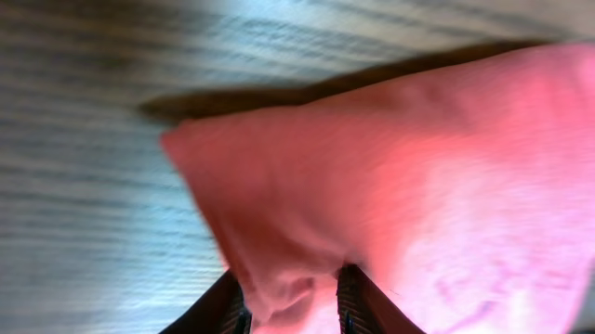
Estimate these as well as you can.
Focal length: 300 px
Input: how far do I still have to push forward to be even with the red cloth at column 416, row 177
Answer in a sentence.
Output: Counting only the direction the gripper points, the red cloth at column 416, row 177 is ahead of the jaw tips by 1.5 inches.
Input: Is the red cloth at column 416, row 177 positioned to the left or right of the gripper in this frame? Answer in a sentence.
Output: To grasp the red cloth at column 416, row 177, the jaws have to slide right.
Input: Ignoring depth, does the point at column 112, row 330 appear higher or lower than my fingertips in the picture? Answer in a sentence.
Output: In the picture, the point at column 112, row 330 appears lower than the fingertips.
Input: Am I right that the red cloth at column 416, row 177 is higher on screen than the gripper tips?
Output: Yes.
